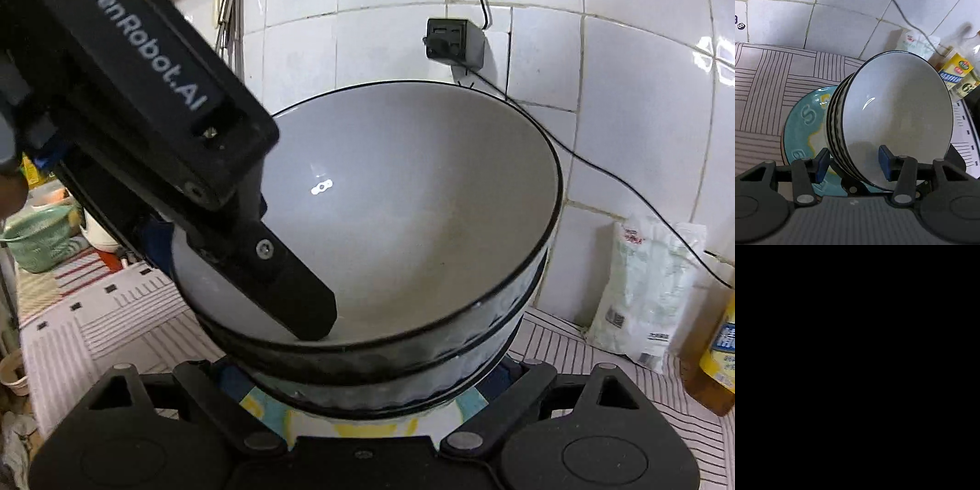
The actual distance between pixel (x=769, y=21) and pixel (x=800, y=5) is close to 7cm.
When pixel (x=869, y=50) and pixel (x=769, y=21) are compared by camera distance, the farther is pixel (x=869, y=50).
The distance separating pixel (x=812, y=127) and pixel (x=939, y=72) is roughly 36cm.
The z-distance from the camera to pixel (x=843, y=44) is 35cm.
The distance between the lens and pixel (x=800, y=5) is 24cm.
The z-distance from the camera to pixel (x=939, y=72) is 40cm.
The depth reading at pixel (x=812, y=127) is 26cm.
